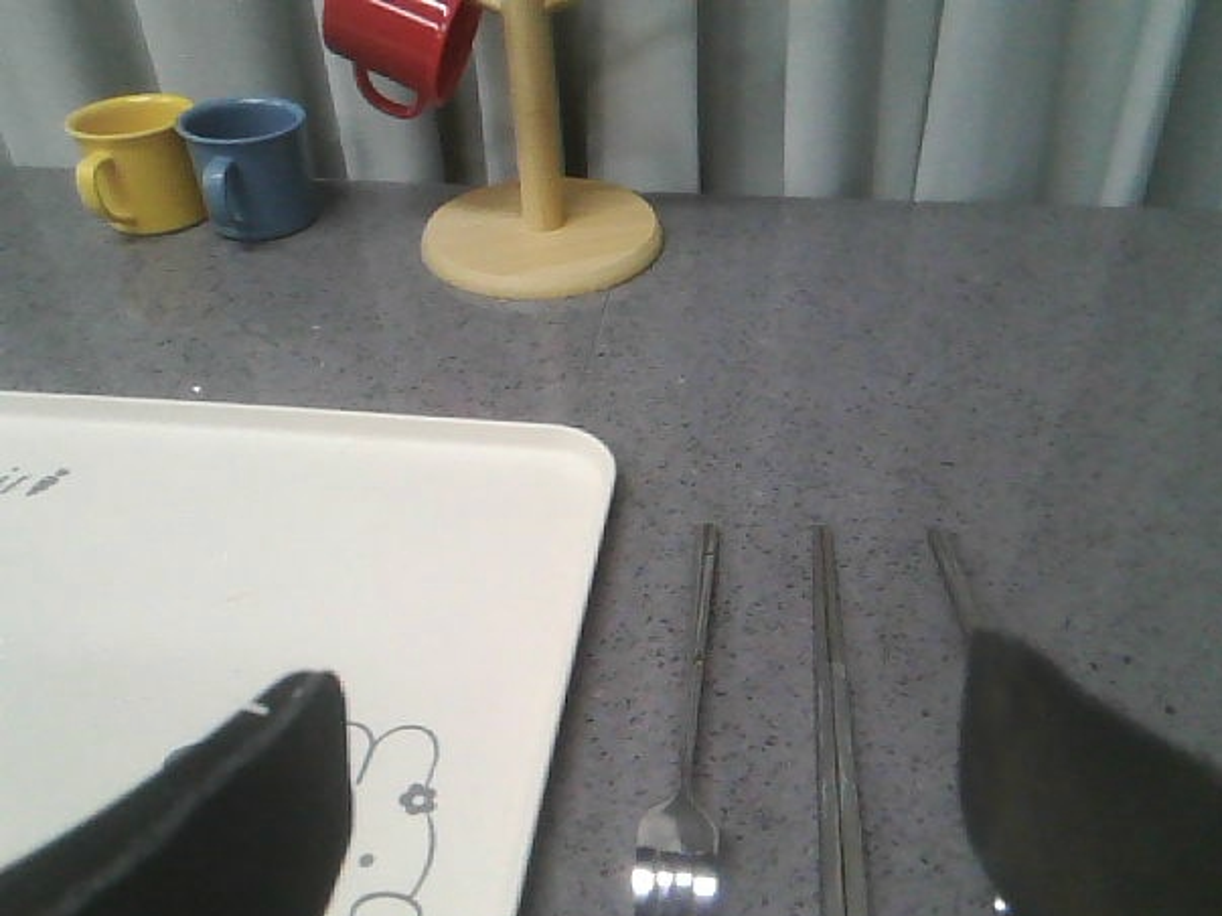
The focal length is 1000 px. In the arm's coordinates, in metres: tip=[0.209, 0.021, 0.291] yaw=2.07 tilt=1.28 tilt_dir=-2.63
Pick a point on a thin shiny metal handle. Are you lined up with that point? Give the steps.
Thin shiny metal handle: at (710, 538)
Spot straight below the gripper: below the picture
Gap right in the picture: about 0.014 m
Gap up in the picture: about 0.232 m
Picture right, in the arm's axes = (cos(yaw), sin(yaw)) = (cos(2.07), sin(2.07)) = (-0.479, 0.878)
Picture up, in the arm's axes = (-sin(yaw), cos(yaw)) = (-0.878, -0.479)
Move = gap right * picture right + gap up * picture up = 0.014 * (-0.479, 0.878) + 0.232 * (-0.878, -0.479) = (-0.210, -0.099) m
Target = tip + move = (0.209, 0.021) + (-0.210, -0.099) = (-0.001, -0.078) m
Length of the move = sqrt((-0.210)^2 + (-0.099)^2) = 0.232 m
Lined up (within 0.02 m)? 0.232 >= 0.02, so no
